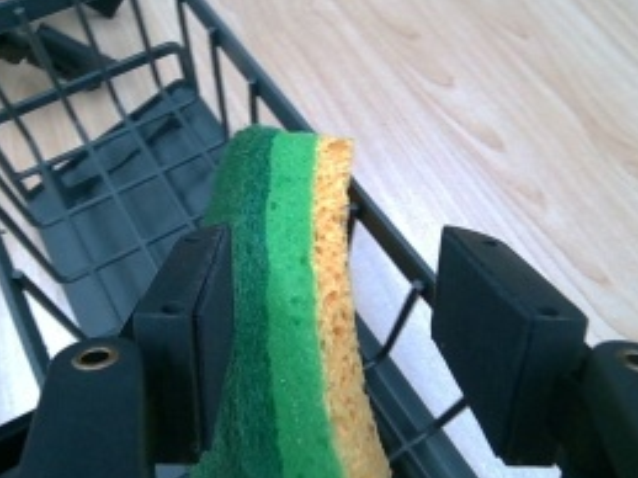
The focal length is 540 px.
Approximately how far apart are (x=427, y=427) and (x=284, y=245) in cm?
12.3

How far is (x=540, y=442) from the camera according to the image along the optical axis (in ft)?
0.266

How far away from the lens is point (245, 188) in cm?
12.7

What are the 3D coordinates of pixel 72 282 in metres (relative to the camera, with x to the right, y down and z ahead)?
(-0.108, 0.019, 0.227)

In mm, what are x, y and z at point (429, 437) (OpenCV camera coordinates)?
(42, 76, 205)

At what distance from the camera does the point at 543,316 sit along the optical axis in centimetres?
7.6

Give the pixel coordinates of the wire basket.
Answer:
[67,178]

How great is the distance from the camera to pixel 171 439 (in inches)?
2.95

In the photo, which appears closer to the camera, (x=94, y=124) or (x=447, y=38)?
(x=94, y=124)

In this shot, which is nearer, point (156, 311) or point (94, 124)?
point (156, 311)

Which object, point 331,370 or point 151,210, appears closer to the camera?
point 331,370

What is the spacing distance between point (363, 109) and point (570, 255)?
12.7 centimetres

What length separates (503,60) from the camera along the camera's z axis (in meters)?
0.317

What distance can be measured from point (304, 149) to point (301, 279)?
0.033 meters

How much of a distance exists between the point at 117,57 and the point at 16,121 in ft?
0.361

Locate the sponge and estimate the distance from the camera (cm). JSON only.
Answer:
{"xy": [294, 351], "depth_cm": 10.6}

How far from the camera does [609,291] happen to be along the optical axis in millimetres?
245

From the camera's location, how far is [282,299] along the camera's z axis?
0.103 meters

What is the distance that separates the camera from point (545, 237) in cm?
25.8
